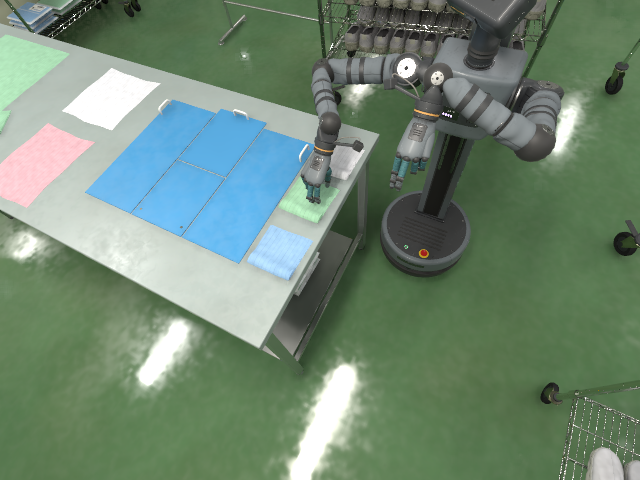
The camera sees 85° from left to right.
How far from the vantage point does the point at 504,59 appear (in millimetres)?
942

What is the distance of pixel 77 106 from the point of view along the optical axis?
1512 millimetres

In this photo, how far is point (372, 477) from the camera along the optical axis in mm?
1492

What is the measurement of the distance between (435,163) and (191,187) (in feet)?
3.228

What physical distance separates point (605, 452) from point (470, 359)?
0.571 m

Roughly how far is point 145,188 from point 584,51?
10.422 feet

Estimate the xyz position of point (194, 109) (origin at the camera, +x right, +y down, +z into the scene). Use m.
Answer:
(-0.510, -0.531, 1.427)

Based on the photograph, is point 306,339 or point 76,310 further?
point 76,310

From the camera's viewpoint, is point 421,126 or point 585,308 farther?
point 585,308

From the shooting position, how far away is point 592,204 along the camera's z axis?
2.009 meters

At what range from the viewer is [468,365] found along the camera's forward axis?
5.466 ft

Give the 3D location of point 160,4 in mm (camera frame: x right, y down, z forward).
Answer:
(-1591, -2350, 3499)

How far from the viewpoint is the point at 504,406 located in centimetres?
157.2

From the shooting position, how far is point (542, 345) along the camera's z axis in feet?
5.505

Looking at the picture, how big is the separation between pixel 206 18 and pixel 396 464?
12.480 feet

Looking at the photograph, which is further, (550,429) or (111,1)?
(111,1)

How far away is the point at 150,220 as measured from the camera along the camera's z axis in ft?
3.876

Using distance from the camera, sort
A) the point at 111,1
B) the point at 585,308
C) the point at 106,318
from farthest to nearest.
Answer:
the point at 111,1
the point at 106,318
the point at 585,308

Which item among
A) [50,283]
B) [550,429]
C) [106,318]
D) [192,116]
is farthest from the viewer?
[50,283]

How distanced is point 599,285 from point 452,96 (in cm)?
163.3

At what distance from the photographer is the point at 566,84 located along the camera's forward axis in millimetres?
2473

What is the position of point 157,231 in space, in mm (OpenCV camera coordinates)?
(-539, -28, 1163)

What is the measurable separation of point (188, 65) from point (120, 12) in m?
1.281
